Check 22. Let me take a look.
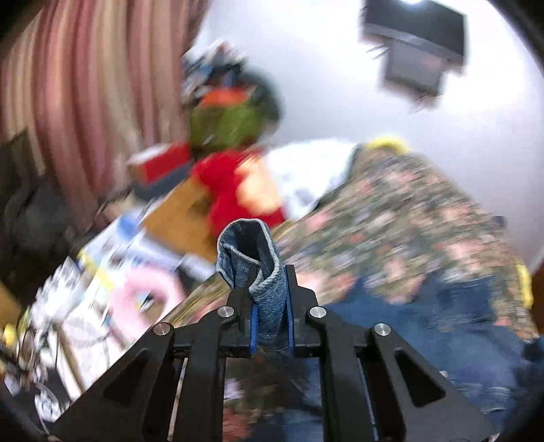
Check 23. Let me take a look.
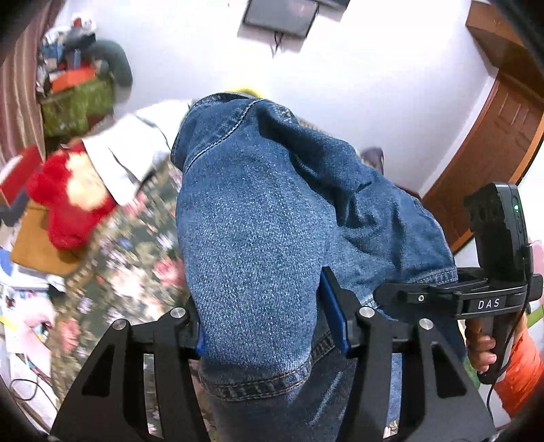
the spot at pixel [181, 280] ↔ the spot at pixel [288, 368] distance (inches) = 11.0
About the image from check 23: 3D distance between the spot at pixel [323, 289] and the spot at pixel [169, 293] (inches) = 10.6
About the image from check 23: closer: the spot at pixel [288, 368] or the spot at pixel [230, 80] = spot at pixel [288, 368]
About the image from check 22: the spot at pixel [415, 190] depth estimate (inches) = 21.5
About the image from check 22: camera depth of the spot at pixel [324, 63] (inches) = 44.5
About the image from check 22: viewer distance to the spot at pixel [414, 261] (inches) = 13.9
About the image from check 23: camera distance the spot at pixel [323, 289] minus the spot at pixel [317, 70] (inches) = -40.9
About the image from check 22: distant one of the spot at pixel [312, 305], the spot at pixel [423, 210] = spot at pixel [423, 210]
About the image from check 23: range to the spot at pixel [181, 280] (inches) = 12.0
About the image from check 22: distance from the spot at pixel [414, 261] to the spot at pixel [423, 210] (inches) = 9.4
